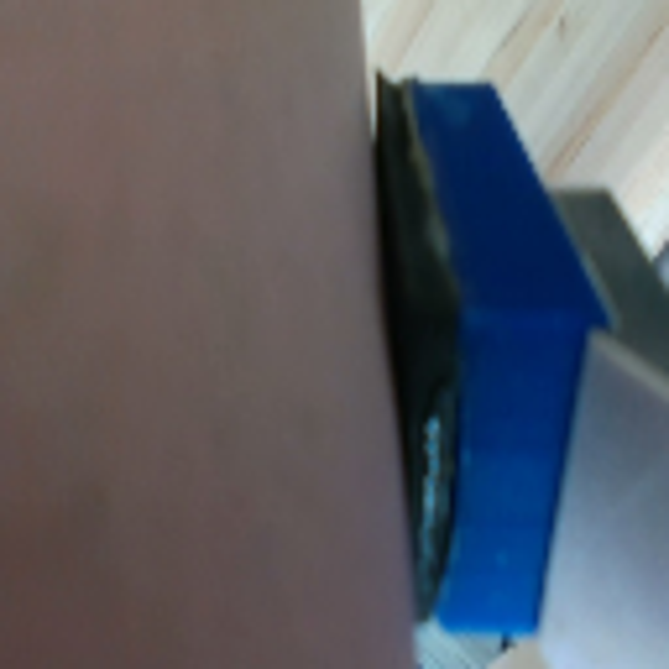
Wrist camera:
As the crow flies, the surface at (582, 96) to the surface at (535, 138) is 5.5 cm.
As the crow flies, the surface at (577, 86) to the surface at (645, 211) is 14.8 cm.
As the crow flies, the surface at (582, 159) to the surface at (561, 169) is 2.3 cm.
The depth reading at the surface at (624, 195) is 72.3 cm.
